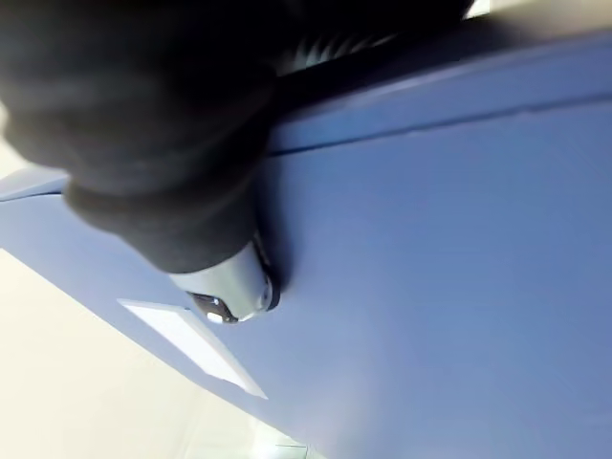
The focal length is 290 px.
**Question:** what is distance of the surface at column 553, row 408 to the camera
**Answer:** 83 mm

**Question:** what is distance of the surface at column 407, row 53 to the camera
**Answer:** 53 mm

**Question:** what is distance of the surface at column 416, row 274 to the camera
**Answer:** 70 mm

**Question:** what is distance of the surface at column 207, row 222 to the camera
**Answer:** 64 mm

**Question:** what is distance of the surface at column 73, row 223 to the camera
**Answer:** 128 mm

**Question:** what is distance of the surface at column 357, row 216 to the camera
**Answer:** 65 mm

**Question:** Depth to the surface at column 503, row 30, please.
**Answer:** 44 mm

